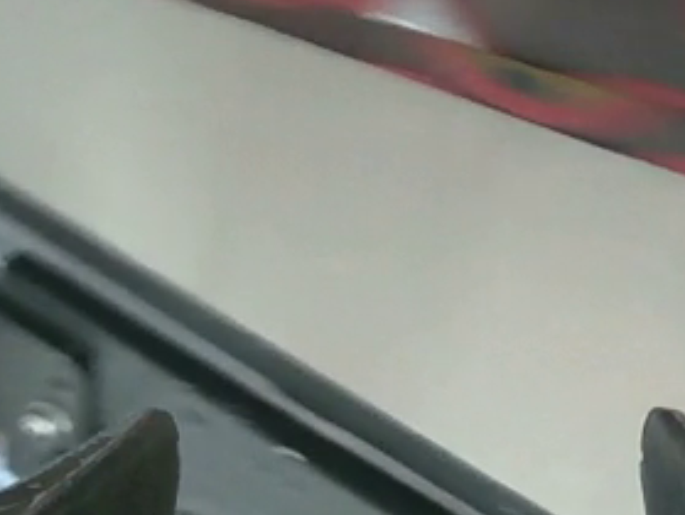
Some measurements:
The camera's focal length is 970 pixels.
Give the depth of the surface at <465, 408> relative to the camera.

26.1 centimeters

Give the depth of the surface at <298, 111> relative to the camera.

24.2 centimeters

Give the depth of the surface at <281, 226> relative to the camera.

26.5 centimeters

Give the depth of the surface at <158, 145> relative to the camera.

27.6 centimeters

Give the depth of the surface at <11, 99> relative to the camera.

30.2 centimeters

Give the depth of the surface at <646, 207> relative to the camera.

20.1 centimeters

